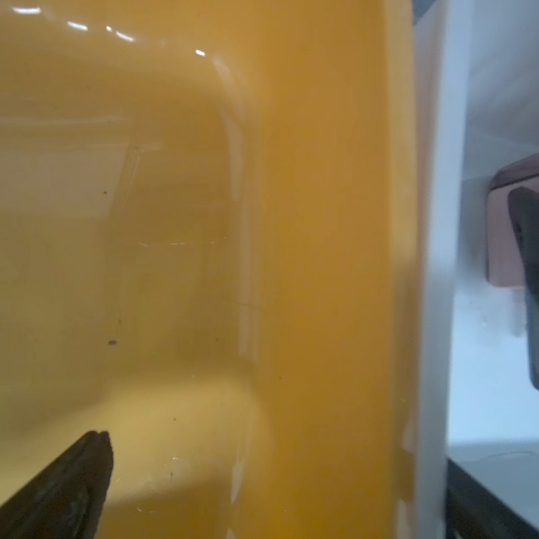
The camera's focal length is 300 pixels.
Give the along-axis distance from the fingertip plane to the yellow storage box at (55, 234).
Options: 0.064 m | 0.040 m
0.040 m
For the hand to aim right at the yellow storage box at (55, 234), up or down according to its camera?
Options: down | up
up
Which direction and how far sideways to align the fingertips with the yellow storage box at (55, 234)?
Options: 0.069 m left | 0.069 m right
0.069 m left
